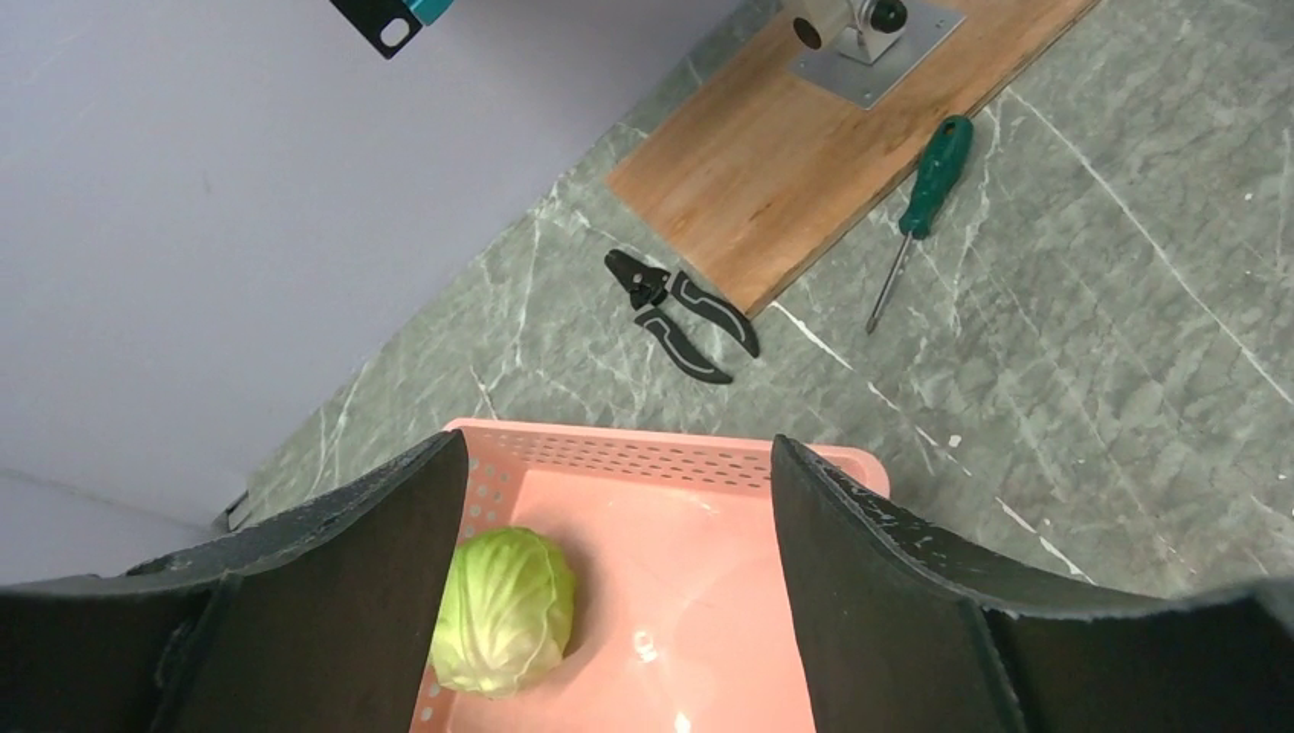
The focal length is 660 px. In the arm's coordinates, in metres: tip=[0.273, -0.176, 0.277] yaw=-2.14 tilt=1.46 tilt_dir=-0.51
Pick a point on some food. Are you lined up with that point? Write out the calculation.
Food: pixel (505, 619)
Going straight down, the gripper lands at: (857, 637)
Error right in the image ≈ -0.177 m
Error up in the image ≈ 0.011 m
Image right, in the arm's axes = (cos(yaw), sin(yaw)) = (cos(-2.14), sin(-2.14)) = (-0.539, -0.842)
Image up, in the arm's axes = (-sin(yaw), cos(yaw)) = (0.842, -0.539)
Move = error right × image right + error up × image up = -0.177 × (-0.539, -0.842) + 0.011 × (0.842, -0.539) = (0.105, 0.143) m
Target = tip + move = (0.273, -0.176) + (0.105, 0.143) = (0.378, -0.033) m
Length of the move = √(0.105² + 0.143²) = 0.177 m
Lined up (within 0.02 m)? 0.177 ≥ 0.02, so no
